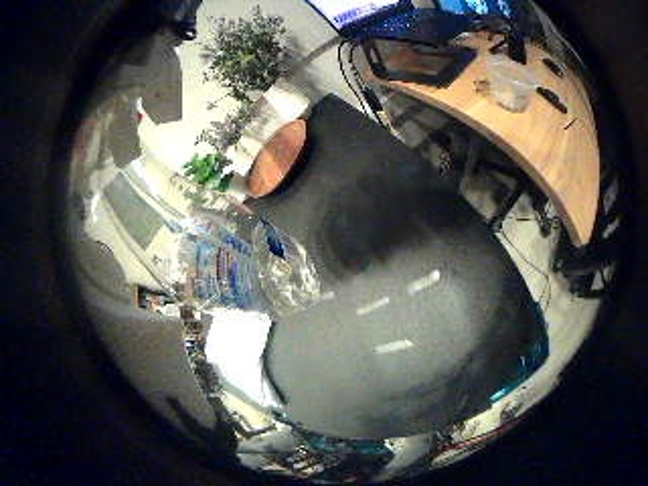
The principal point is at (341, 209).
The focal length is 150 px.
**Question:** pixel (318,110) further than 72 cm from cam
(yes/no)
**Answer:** No

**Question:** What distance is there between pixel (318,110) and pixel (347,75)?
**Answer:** 20.7 cm

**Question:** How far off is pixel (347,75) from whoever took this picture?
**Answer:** 47.7 cm

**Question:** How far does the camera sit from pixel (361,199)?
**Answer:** 24.7 cm

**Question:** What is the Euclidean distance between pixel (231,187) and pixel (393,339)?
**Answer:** 52.7 cm

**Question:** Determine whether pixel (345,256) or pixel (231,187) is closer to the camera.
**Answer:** Pixel (345,256)

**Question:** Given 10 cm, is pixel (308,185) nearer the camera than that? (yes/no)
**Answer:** No

